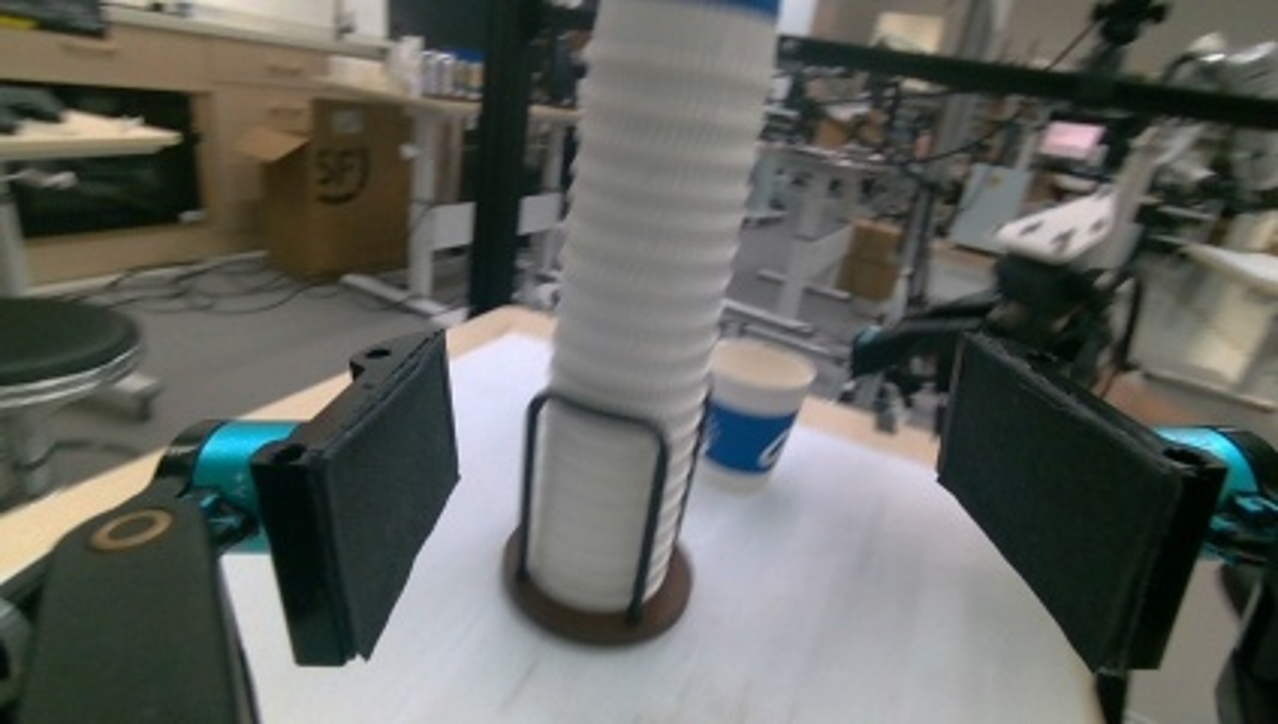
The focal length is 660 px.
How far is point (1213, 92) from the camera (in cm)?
85.0
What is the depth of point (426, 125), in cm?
206.0
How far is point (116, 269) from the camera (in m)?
2.171
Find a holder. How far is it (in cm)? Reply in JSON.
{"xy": [628, 625], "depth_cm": 32.9}
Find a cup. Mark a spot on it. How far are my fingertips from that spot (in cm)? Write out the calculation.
Where the fingertips would meet: at (699, 398), depth: about 11.2 cm
Cup: at (761, 375), depth: about 45.8 cm
Forward = object depth - fingertip depth = 45.8 - 11.2 = 34.6 cm
Right of the fingertips: about 7.6 cm
Down from the fingertips: about 0.5 cm
Distance = sqrt(forward^2 + right^2 + down^2) = sqrt(34.6^2 + 7.6^2 + 0.5^2) = 35.4 cm
